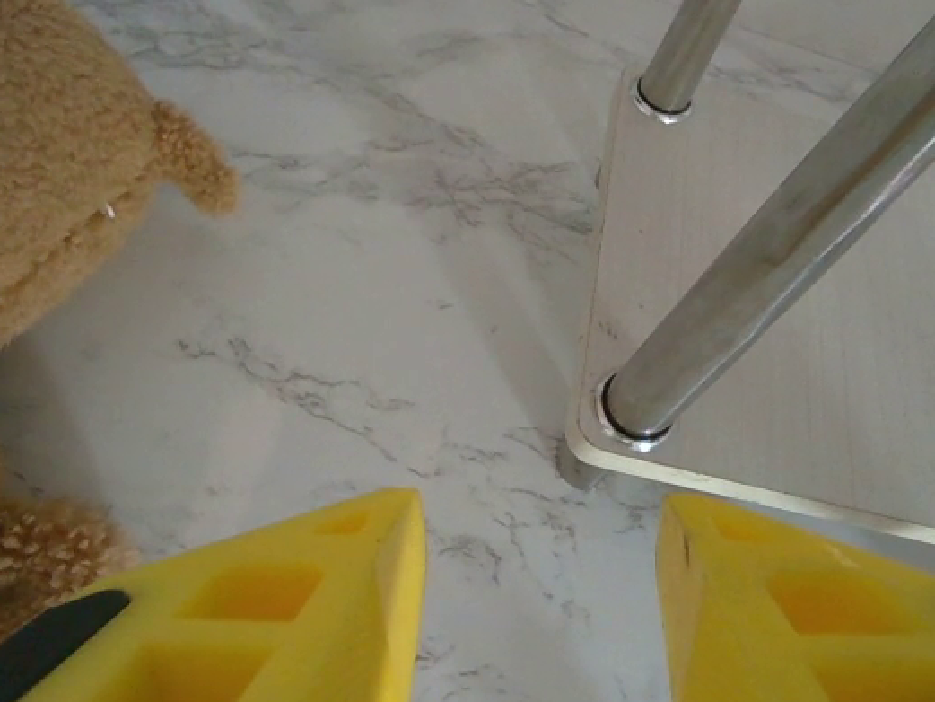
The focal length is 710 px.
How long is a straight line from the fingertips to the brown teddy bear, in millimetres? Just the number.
218
